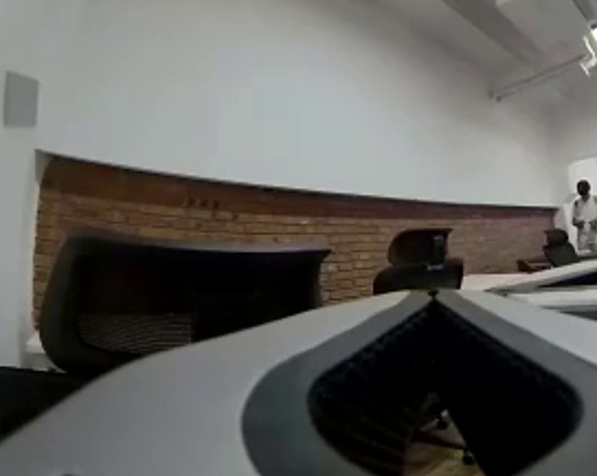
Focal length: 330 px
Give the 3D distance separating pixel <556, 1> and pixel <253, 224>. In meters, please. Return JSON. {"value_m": 2.83}
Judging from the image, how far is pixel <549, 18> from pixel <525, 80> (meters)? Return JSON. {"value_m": 1.42}
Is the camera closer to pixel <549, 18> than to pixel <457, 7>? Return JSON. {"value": true}
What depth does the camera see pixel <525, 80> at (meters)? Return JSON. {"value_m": 2.99}
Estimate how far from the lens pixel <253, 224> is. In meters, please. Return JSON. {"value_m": 2.14}
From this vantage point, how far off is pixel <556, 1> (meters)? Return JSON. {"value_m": 1.55}
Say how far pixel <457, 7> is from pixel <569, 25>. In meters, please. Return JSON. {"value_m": 1.11}
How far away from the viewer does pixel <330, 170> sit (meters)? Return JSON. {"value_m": 2.30}
